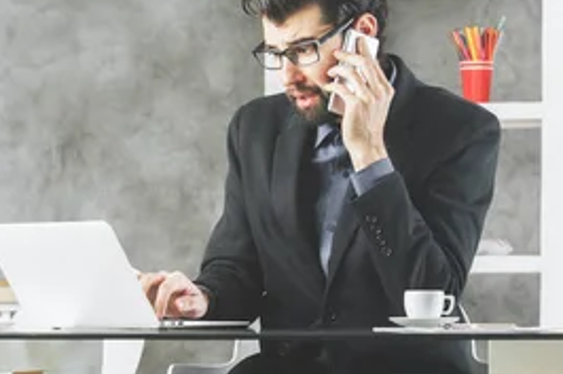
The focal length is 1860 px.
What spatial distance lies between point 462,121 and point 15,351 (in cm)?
94

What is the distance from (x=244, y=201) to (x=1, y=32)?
1.85 m

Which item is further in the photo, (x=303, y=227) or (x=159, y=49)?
(x=159, y=49)

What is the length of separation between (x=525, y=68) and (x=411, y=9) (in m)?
0.34

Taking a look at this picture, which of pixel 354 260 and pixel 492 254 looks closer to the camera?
pixel 354 260

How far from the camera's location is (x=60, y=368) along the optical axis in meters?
3.13

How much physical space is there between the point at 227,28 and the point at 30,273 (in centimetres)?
223

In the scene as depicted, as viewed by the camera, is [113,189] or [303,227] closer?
[303,227]

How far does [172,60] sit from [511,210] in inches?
39.0

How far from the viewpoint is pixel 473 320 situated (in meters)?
4.76

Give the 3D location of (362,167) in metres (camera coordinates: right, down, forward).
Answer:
(0.14, -0.03, 3.12)

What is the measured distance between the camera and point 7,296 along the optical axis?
4476mm

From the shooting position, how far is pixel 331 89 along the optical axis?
318 centimetres

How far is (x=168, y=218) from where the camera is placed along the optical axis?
5003 millimetres

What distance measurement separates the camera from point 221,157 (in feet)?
16.4

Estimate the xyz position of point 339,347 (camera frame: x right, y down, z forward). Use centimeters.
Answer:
(10, 28, 323)

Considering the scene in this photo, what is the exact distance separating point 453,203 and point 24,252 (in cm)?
83

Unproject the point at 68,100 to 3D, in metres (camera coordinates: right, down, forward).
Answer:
(-0.58, -0.24, 5.07)

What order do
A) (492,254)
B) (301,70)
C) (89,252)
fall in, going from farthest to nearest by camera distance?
(492,254) > (301,70) > (89,252)

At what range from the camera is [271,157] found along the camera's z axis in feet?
11.1

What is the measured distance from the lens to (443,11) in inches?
190

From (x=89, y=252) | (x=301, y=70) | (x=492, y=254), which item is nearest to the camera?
(x=89, y=252)

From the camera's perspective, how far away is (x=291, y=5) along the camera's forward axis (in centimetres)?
331
